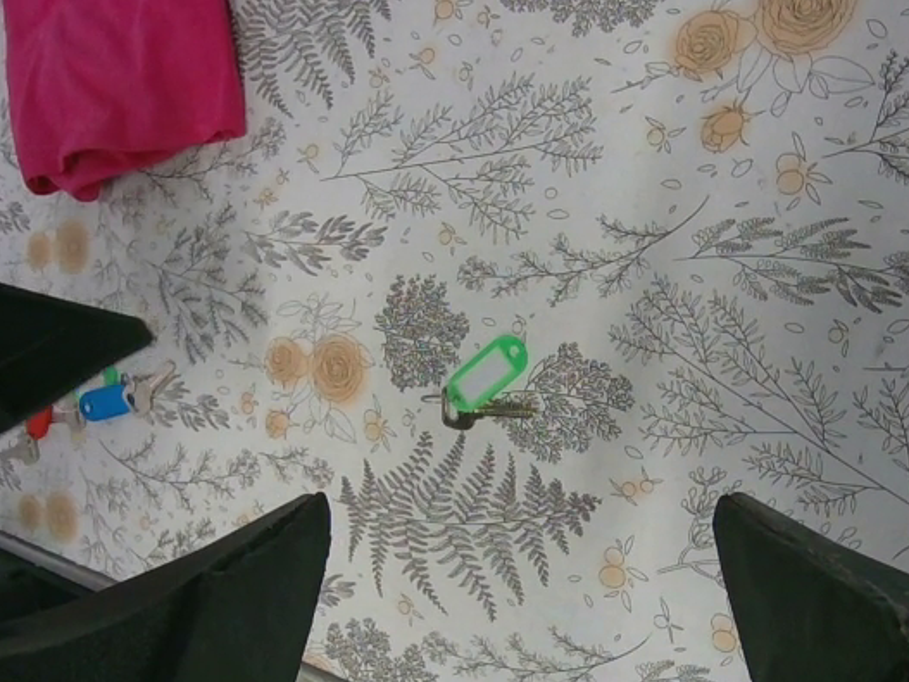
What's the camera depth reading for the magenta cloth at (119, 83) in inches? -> 16.4 inches
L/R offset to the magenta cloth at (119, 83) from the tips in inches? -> left 10.0 inches
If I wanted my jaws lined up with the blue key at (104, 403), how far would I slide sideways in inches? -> left 11.8 inches
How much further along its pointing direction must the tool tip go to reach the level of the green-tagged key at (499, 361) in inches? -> 6.4 inches
